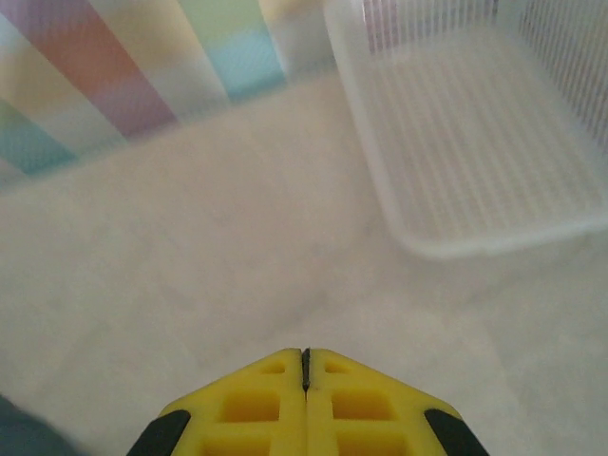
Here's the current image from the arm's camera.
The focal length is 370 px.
> Please tell me the depth of the basket seen at (475, 142) as seen from the camera. [centimetres] Reply in plain English.
I'd say 42.1cm.
> Estimate how far from the lens point (381, 153) is. [centimetres] Reply in plain English.
The depth is 33.0cm.
> Which is nearer to us in this shot, point (261, 199) or point (579, 218)? Reply in plain English.
Point (579, 218) is closer to the camera.
> Do you think point (48, 381) or point (410, 319) is closer to the camera? Reply in plain English.
Point (410, 319) is closer to the camera.
